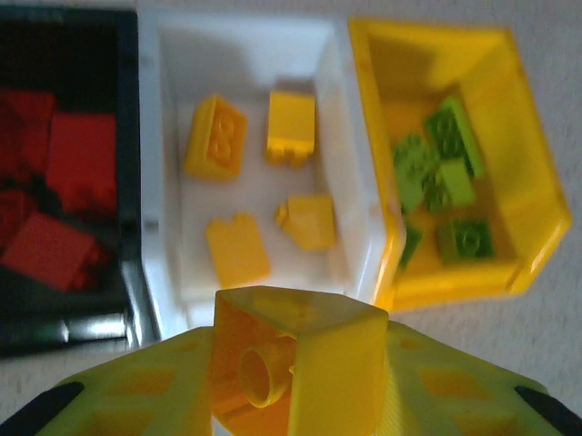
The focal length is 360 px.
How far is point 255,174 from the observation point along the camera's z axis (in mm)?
260

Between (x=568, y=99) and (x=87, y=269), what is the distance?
0.44 m

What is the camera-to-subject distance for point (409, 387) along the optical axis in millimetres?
62

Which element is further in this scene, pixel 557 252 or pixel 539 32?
pixel 539 32

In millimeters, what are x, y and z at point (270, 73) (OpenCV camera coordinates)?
(-14, -100, 244)

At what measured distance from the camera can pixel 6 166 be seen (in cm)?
20.2

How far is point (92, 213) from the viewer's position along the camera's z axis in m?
0.21

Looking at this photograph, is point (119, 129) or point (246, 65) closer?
point (119, 129)

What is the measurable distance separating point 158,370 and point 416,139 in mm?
249

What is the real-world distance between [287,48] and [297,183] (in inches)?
3.60

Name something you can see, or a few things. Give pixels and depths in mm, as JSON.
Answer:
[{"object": "white bin", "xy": [162, 183], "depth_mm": 171}, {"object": "black bin", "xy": [128, 108], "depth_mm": 177}]

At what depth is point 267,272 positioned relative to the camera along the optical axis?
8.37 inches

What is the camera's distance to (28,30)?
18.6cm

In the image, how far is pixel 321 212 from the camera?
0.23 metres

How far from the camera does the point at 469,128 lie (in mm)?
268

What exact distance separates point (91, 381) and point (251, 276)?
0.15 meters

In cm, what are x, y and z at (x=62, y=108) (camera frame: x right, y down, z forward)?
(-15.7, -7.5, 24.1)

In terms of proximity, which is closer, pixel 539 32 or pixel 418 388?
pixel 418 388
